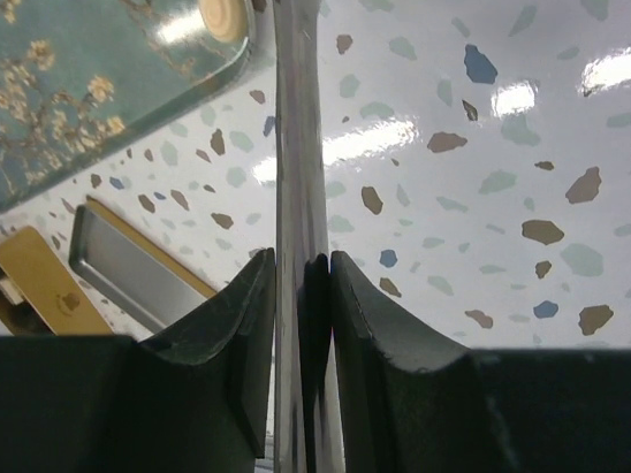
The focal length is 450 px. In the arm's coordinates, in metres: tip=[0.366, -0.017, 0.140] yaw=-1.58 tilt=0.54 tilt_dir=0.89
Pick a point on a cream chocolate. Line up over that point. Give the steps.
Cream chocolate: pixel (221, 5)
Where the gripper would land: (404, 125)
Offset right in the picture ≈ -0.099 m
Offset up in the picture ≈ 0.058 m
Picture right, in the arm's axes = (cos(yaw), sin(yaw)) = (cos(-1.58), sin(-1.58)) = (-0.009, -1.000)
Picture up, in the arm's axes = (-sin(yaw), cos(yaw)) = (1.000, -0.009)
Move = offset right × picture right + offset up × picture up = -0.099 × (-0.009, -1.000) + 0.058 × (1.000, -0.009) = (0.059, 0.098) m
New position = tip + move = (0.366, -0.017) + (0.059, 0.098) = (0.425, 0.081) m
Distance to move = √(0.059² + 0.098²) = 0.114 m
Lined up to begin with (within 0.02 m)? 0.114 ≥ 0.02, so no
